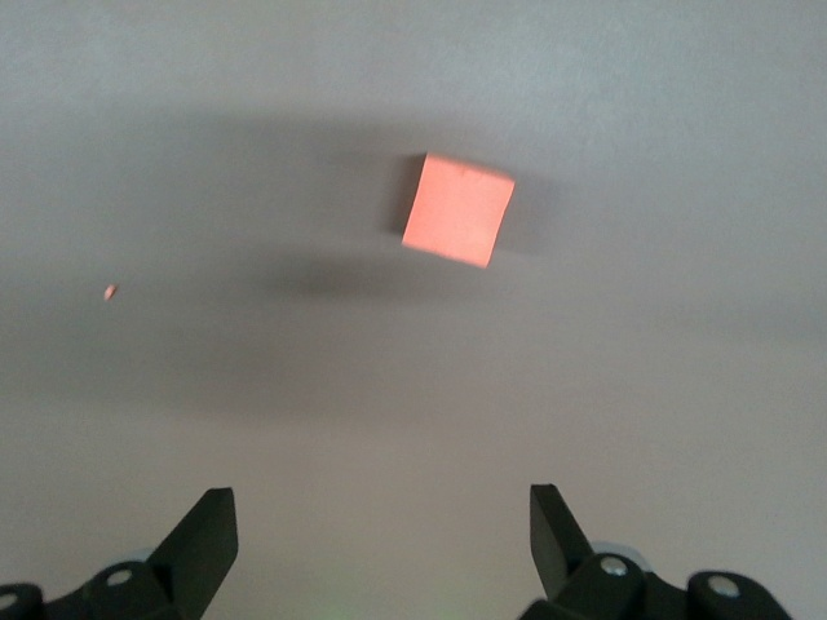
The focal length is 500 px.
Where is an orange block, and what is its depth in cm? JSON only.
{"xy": [460, 200], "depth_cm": 34.1}
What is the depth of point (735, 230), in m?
0.385
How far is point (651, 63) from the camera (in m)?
0.346
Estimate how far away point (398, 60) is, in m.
0.358
